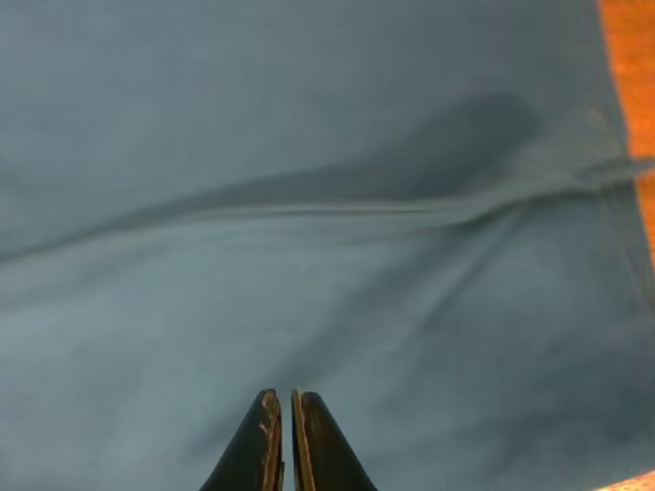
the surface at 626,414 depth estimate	0.21 m
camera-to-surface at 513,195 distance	0.21 m
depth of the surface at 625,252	0.21 m
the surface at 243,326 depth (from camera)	0.19 m
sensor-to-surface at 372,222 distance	0.20 m
